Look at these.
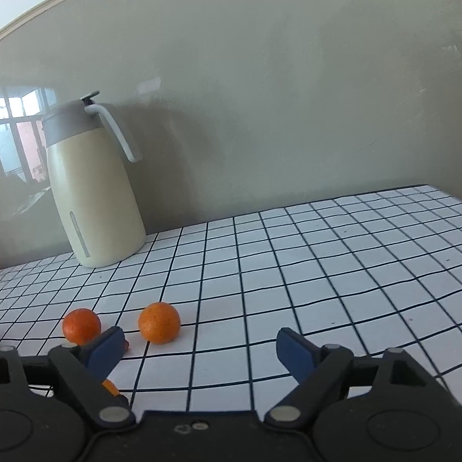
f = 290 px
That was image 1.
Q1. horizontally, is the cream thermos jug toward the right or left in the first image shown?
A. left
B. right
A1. A.

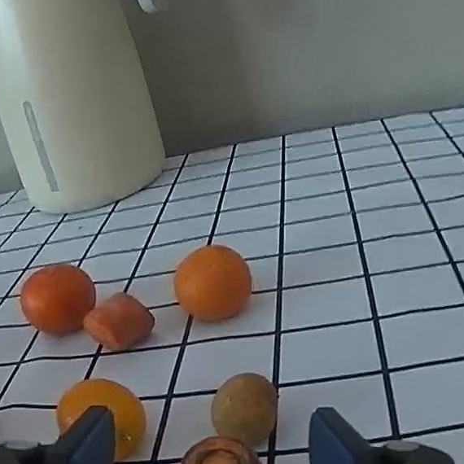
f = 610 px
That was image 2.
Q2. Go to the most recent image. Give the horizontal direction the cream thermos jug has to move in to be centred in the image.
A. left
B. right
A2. B.

